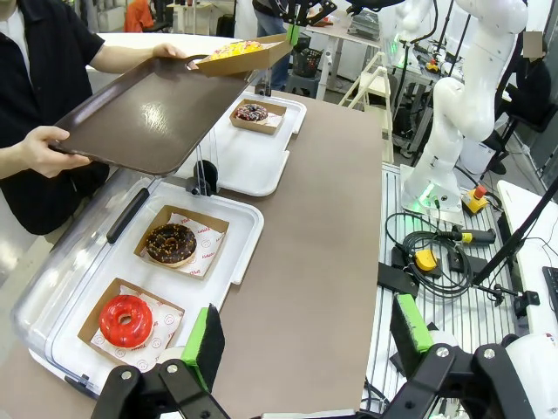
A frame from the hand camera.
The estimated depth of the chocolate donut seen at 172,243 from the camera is 22 inches.
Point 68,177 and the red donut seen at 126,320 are 15 inches apart.
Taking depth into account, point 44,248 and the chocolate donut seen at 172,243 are 61 inches apart.
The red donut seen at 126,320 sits 17 inches from the camera.
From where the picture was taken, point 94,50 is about 25 inches away.
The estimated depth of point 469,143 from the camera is 76 inches.
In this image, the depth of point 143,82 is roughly 23 inches.
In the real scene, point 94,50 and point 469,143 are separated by 88 inches, point to point.
